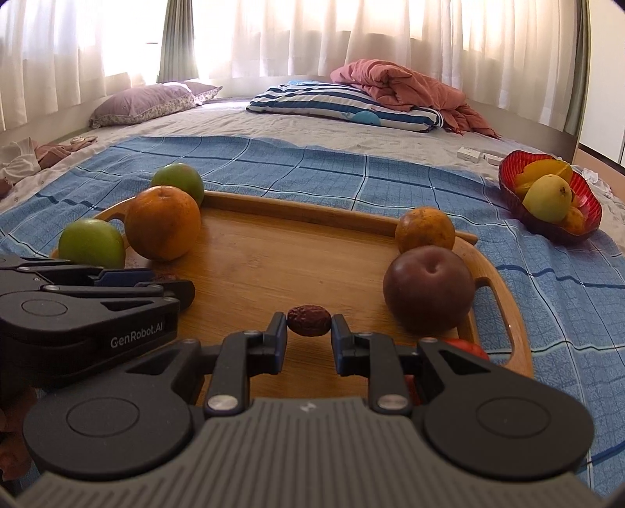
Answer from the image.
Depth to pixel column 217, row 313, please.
Roughly 188 millimeters
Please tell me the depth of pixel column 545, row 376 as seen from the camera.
Roughly 140 millimeters
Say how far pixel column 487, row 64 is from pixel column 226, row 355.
Roughly 1658 millimeters
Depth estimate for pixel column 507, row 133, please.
Roughly 1207 millimeters
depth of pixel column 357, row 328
Roughly 185 millimeters
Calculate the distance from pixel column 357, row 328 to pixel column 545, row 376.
Roughly 147 millimeters
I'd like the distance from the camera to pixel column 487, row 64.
Roughly 1053 millimeters
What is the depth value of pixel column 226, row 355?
Roughly 78 millimeters
